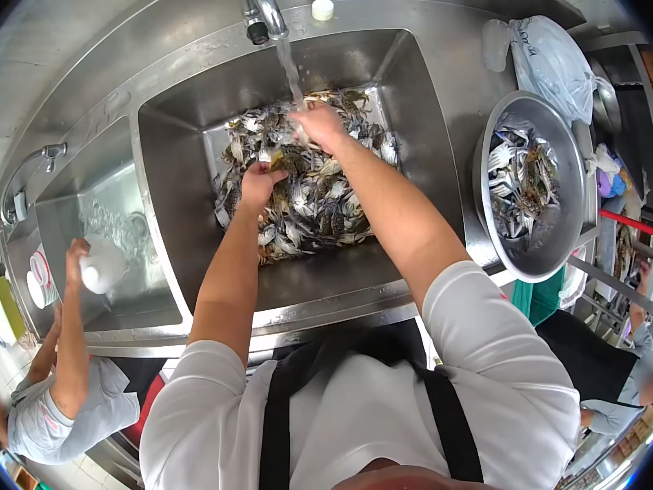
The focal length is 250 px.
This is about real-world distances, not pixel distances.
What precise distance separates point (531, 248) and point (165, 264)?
2.654 ft

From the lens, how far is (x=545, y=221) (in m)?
0.42

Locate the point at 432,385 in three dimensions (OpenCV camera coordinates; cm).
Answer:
(10.1, 13.2, 19.5)

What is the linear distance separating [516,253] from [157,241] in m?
0.77

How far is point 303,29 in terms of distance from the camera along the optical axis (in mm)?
347

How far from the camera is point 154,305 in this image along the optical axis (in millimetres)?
635

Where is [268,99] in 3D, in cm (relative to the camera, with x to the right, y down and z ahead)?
(-17.8, -45.2, 67.0)

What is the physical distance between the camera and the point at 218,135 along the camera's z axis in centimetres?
72.0

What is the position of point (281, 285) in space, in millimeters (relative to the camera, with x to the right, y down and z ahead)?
(-141, 128, 781)

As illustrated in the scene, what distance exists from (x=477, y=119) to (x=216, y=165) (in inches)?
29.59

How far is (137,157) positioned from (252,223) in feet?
0.99

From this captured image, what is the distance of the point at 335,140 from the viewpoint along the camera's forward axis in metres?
0.38

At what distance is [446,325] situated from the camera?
216 mm

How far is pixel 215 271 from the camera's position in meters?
0.37

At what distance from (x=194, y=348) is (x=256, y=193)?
333mm

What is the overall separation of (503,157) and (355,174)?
0.32 meters

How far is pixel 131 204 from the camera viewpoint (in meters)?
0.69

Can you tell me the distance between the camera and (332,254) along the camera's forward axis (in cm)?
76.7
